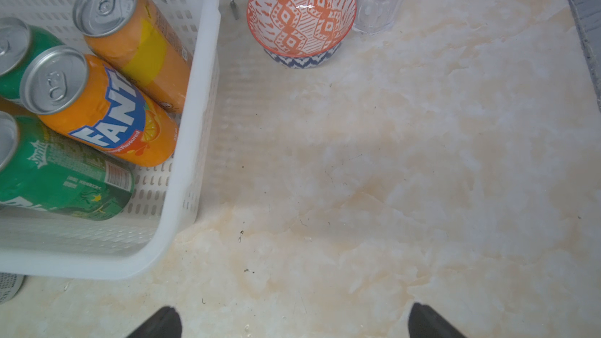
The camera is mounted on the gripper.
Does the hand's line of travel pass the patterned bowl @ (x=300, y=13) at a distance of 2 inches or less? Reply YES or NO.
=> NO.
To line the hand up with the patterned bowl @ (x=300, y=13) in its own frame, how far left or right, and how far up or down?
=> 0.1 inches to the right, 4.5 inches up.
